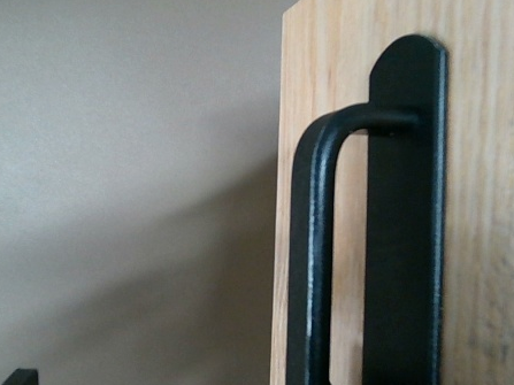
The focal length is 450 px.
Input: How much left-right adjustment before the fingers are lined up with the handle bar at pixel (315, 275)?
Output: 0.039 m to the right or so.
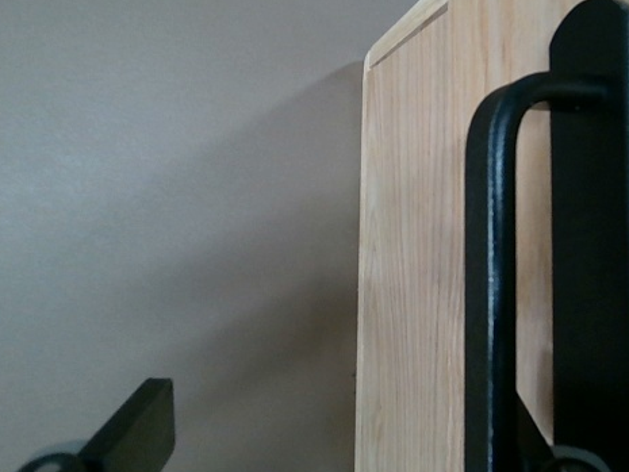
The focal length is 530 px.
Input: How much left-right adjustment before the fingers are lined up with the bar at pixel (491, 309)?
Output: 0.038 m to the right or so.
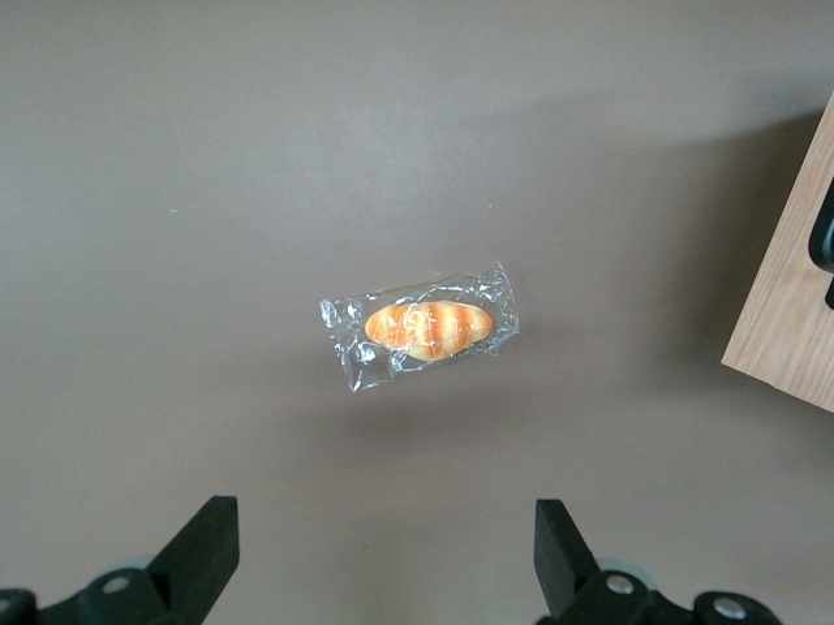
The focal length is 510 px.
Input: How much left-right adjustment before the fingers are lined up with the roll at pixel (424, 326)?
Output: 0.018 m to the right or so.
